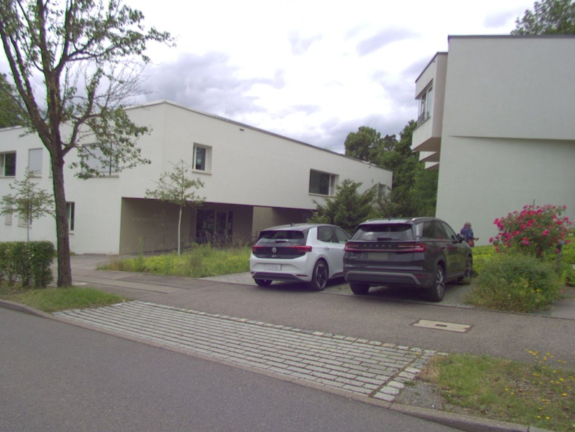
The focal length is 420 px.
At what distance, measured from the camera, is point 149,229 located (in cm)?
2342

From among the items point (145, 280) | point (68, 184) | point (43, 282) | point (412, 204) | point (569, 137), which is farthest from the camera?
point (412, 204)

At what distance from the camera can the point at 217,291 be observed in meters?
10.2

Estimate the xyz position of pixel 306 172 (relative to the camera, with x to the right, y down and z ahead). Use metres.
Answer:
(1.33, -3.10, 31.29)

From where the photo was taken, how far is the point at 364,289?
30.5 ft

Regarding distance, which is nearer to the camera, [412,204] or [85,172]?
[85,172]

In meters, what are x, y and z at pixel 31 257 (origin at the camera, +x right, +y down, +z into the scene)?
(-5.66, 0.90, 8.78)

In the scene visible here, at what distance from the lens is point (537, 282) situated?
26.3ft

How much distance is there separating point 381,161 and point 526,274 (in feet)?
150

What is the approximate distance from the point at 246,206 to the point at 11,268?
16766 millimetres

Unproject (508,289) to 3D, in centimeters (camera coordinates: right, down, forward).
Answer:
(393, 129, 795)

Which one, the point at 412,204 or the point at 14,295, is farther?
the point at 412,204

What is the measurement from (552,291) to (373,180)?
34260 millimetres

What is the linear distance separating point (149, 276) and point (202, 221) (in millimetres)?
23770

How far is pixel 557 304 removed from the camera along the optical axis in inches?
308

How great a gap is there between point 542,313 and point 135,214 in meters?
19.7

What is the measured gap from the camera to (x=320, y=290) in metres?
9.59

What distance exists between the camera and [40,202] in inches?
868

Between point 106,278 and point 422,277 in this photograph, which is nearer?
point 422,277

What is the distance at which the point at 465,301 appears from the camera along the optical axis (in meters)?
8.59

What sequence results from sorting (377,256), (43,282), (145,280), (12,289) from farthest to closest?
(145,280), (12,289), (43,282), (377,256)

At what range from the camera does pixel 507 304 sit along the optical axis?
25.9 ft

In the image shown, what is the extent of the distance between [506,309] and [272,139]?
21367mm
